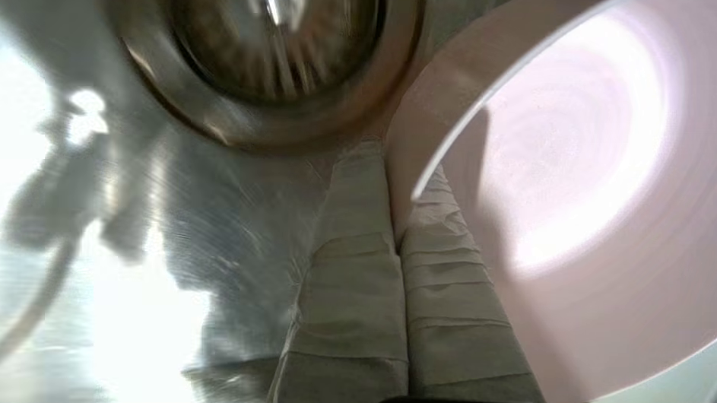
how far away is the drain strainer seen at (276, 30) from point (205, 255)
Tell me briefly.
=> Best guess: 9.5 centimetres.
How far is point (249, 326) from where the picture was taken? Tell me briefly.
=> 22.1 centimetres.
So how far away from us is the pink bowl seen at (625, 174) in this picture? Tell me briefly.
=> About 18.9 centimetres.
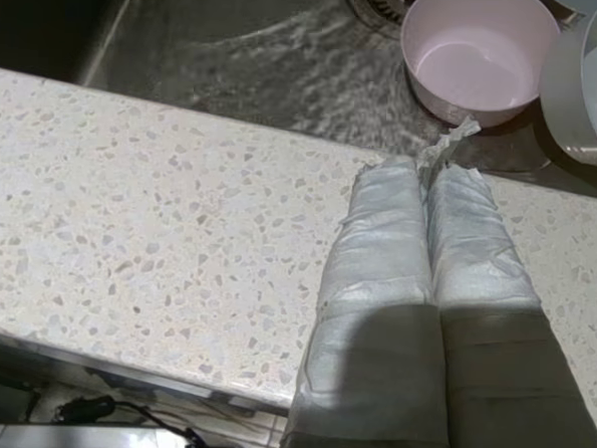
how far away is the pink bowl seen at (480, 48) from the speckled cream counter seen at (14, 188)
Tell me briefly.
=> Best guess: 37.3 centimetres.
How far is the pink bowl seen at (480, 48) from where the picture was taken? Tell me briefly.
=> 49.7 centimetres.
So how far away from us is point (488, 56) in this picture? Tell me briefly.
=> About 49.5 centimetres.
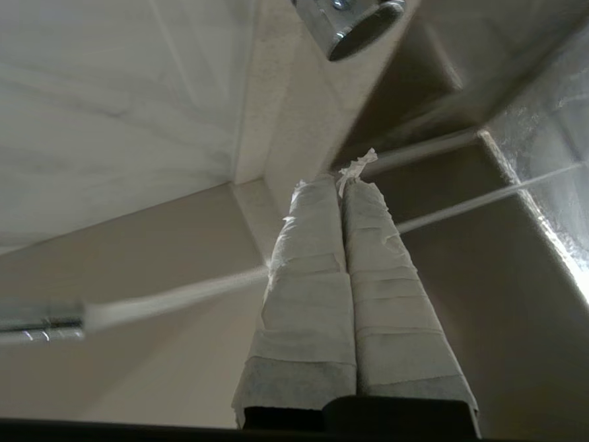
how far away is point (137, 255) from point (79, 137)
Tell me briefly.
=> Best guess: 21.0 centimetres.
How far is point (137, 255) from where the picture was taken? Tell me briefly.
=> 54.4 centimetres.
So how far away from us is point (222, 293) in this picture? Tell me briefly.
=> About 55.7 centimetres.
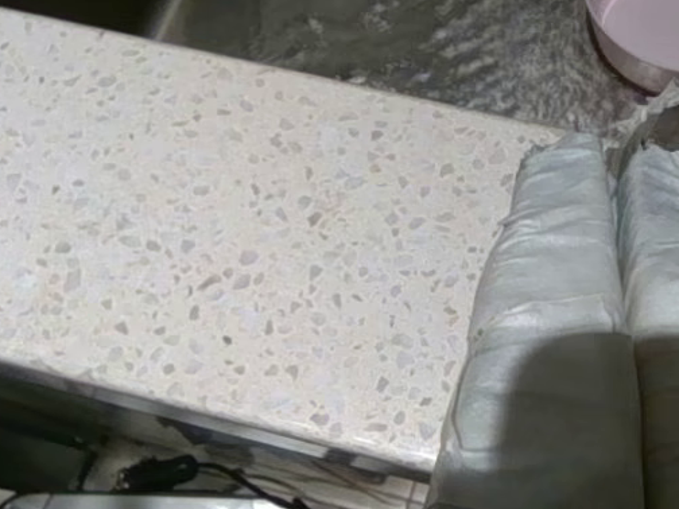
how far away is point (400, 256) from the counter seen at (62, 177)
Tell me briefly.
=> Best guess: 9.8 centimetres.
How far is point (400, 256) from where the picture was taken? Tell me briefly.
=> 21.0 centimetres.
So how far away from us is the counter seen at (62, 177) in this picture? Tell me briefly.
=> About 25.1 centimetres.
